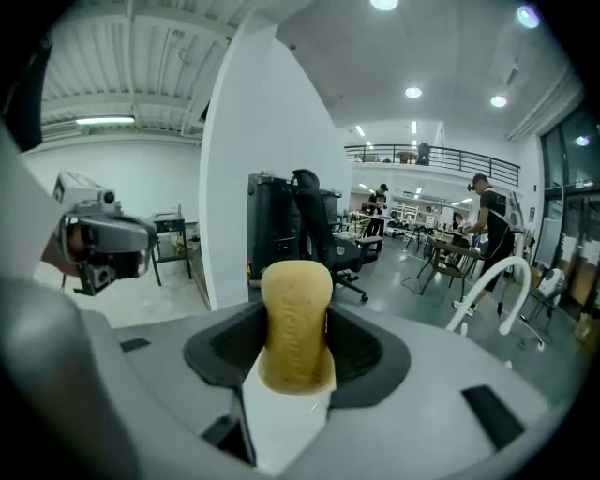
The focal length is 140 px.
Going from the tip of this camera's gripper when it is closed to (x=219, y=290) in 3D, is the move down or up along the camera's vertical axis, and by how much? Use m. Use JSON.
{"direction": "down", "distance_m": 0.278}

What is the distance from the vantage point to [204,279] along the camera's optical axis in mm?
1283

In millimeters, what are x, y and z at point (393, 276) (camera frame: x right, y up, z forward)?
(1376, -581, 1826)

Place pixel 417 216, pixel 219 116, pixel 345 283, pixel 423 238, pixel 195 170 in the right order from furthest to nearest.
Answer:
1. pixel 417 216
2. pixel 423 238
3. pixel 195 170
4. pixel 345 283
5. pixel 219 116

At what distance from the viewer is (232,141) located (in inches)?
24.59

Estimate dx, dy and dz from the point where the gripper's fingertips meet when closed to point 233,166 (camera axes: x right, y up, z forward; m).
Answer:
(-0.347, 0.432, 0.572)

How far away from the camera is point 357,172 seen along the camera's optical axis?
219.47 inches

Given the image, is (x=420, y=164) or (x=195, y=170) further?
(x=420, y=164)

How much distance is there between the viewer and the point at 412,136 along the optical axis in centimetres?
485.8

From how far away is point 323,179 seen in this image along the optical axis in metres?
2.660

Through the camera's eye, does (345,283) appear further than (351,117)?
No

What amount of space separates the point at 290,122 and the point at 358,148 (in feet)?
17.777

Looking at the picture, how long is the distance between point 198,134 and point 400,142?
7939mm

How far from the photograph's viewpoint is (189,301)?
4.263ft

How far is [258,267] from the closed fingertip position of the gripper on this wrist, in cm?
122.4

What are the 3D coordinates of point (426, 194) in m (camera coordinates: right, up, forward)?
(4.814, 1.607, 4.226)

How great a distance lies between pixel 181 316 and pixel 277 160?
2048mm

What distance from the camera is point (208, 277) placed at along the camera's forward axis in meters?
0.799

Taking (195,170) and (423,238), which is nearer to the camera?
(195,170)

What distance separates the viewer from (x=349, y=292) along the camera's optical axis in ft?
4.641

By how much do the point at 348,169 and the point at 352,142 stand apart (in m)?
4.452

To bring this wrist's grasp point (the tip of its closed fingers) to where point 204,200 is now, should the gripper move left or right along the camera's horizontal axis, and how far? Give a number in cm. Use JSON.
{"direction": "left", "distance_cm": 48.2}

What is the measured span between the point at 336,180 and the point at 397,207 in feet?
10.952

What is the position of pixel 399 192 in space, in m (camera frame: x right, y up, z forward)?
(3.923, 1.727, 4.754)

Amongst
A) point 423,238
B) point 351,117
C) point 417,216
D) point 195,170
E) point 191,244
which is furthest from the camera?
point 351,117

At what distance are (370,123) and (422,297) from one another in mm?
7458

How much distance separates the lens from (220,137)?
1.890 ft
